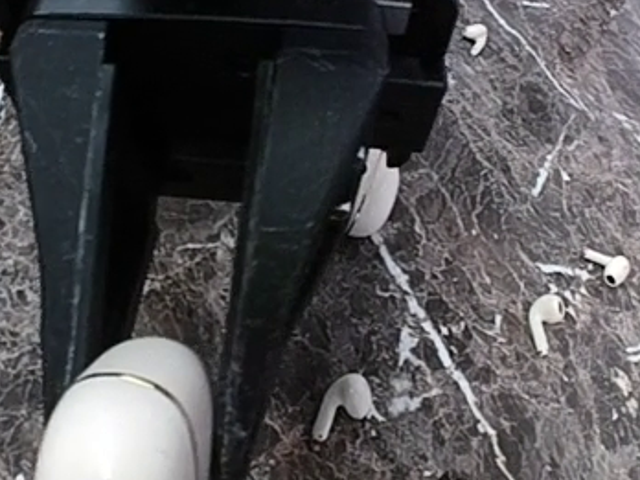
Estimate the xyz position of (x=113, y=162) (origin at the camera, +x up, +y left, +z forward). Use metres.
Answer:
(0.013, 0.035, 0.103)

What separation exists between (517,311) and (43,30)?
0.882ft

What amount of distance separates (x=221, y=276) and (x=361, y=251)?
0.071 meters

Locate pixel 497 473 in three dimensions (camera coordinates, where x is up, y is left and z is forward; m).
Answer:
(-0.100, -0.079, 0.255)

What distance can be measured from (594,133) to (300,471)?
0.341 meters

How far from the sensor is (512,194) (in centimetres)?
36.4

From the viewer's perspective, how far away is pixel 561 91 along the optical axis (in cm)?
46.1

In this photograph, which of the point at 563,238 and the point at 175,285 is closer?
the point at 175,285

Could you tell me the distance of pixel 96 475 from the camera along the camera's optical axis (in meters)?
0.073

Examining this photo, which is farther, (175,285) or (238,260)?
(175,285)

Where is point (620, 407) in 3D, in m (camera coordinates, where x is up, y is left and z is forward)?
(-0.087, -0.158, 0.298)

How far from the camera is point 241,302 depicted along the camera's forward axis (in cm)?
9.8

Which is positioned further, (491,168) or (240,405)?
(491,168)

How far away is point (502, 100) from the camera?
42.2cm

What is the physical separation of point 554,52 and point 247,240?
0.477 meters

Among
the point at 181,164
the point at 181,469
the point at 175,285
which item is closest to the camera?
the point at 181,469

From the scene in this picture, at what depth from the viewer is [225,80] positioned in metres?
0.119

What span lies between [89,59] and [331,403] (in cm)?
17.7

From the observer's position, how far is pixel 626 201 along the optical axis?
40.3 cm

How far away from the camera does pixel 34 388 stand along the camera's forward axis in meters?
0.211

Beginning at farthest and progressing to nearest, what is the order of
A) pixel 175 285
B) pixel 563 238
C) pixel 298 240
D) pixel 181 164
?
pixel 563 238, pixel 175 285, pixel 181 164, pixel 298 240

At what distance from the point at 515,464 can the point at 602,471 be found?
52mm

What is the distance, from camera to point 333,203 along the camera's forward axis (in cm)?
10.2
